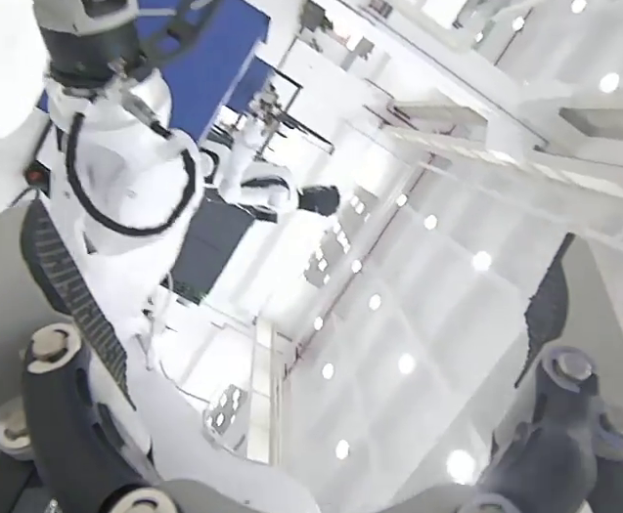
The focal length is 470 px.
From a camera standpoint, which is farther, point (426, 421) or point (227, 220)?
point (426, 421)

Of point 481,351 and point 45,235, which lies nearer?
point 45,235

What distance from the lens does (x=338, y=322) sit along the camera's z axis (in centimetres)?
905.7

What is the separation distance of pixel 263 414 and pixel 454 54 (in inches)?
278.60

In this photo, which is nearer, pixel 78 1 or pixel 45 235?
pixel 45 235

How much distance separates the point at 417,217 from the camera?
28.956 feet

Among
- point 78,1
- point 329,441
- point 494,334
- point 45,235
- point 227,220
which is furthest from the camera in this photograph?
point 329,441

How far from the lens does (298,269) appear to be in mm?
8617

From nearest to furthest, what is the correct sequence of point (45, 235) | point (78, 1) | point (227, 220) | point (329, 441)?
point (45, 235) → point (78, 1) → point (227, 220) → point (329, 441)

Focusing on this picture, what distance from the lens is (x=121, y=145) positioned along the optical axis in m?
0.31

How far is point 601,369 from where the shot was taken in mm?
89

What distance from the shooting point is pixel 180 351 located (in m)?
8.64

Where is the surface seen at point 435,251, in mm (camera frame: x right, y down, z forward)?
(2214, -89, 8345)

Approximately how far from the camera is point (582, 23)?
20.735ft

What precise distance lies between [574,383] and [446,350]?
7673 millimetres

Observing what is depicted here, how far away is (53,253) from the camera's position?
0.336 feet

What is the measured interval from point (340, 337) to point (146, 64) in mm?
8787

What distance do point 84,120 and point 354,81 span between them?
314.86 inches

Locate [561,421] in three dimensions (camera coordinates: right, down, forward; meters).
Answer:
(0.043, 0.028, 0.081)

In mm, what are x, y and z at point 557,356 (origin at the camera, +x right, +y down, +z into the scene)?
(46, 19, 88)

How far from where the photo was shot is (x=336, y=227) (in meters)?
8.73

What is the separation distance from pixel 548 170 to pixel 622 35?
6.561ft

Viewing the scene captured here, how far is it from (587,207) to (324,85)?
443.1 cm
